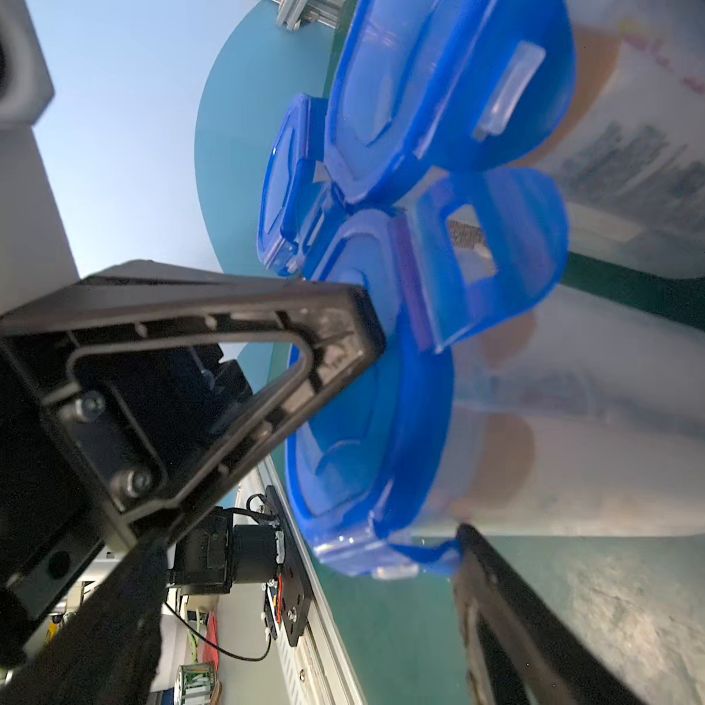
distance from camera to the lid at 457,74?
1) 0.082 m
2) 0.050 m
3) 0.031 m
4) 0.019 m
1)
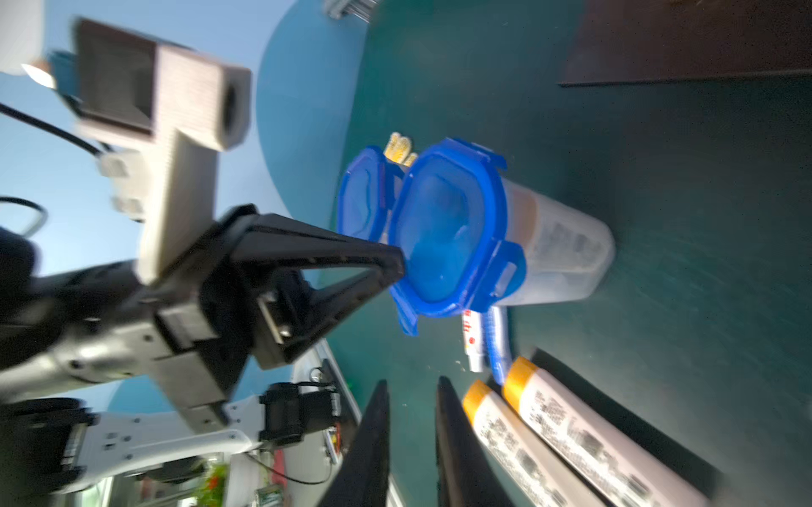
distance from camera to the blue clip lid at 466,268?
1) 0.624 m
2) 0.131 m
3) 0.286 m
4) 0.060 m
2)
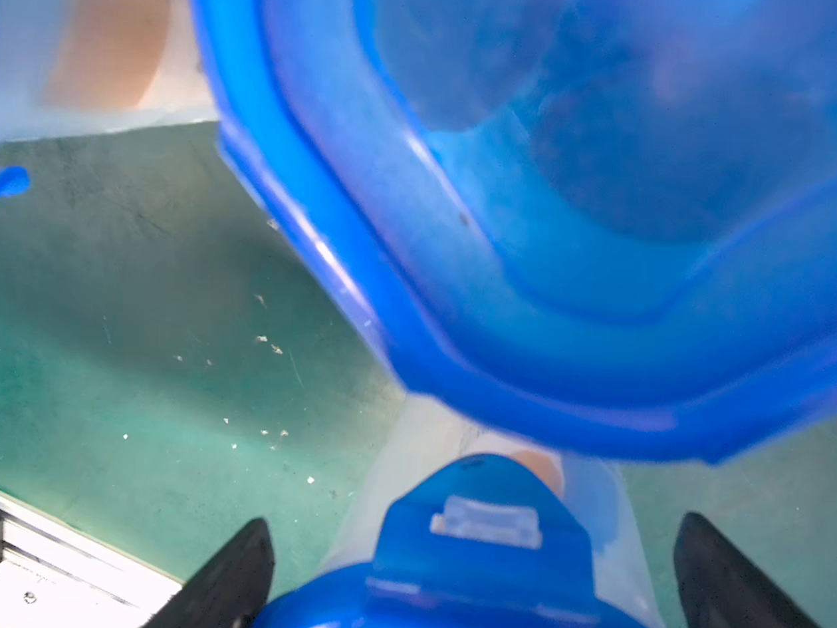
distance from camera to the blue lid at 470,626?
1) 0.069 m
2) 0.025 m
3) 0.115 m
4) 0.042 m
1)
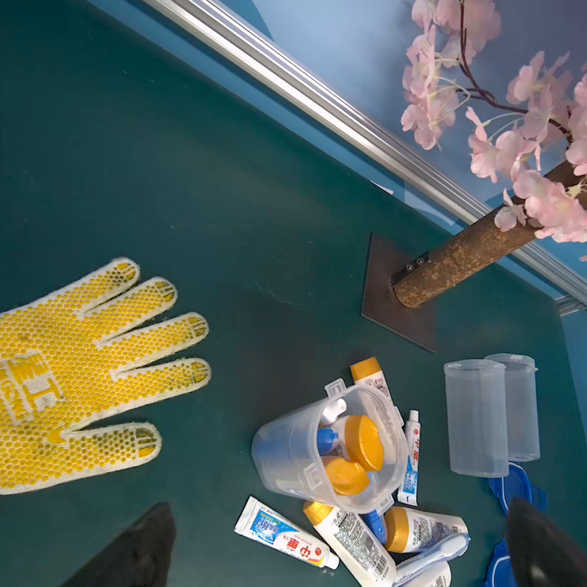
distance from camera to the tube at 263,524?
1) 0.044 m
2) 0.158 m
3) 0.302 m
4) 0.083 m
3)
